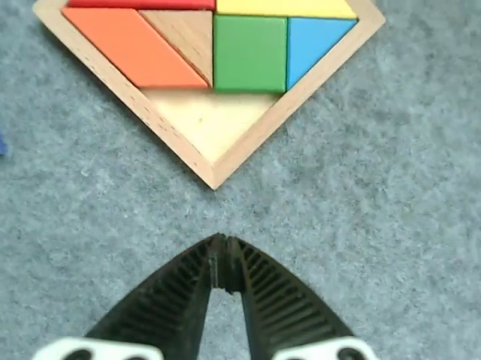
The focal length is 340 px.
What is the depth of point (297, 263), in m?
0.190
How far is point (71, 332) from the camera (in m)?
0.189
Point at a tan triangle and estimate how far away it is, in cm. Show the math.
Location: (186, 29)
Opposite edges: (175, 48), (211, 13)
Size in the image = sqrt((211 - 175)**2 + (48 - 13)**2) = 50 px
Physical size ~ 2.4 cm
Distance from the camera = focal length * physical size / size in the image = 340 * 2.4 / 50 = 16.3 cm
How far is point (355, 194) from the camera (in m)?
0.186
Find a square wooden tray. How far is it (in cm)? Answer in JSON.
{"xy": [213, 130], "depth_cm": 17.6}
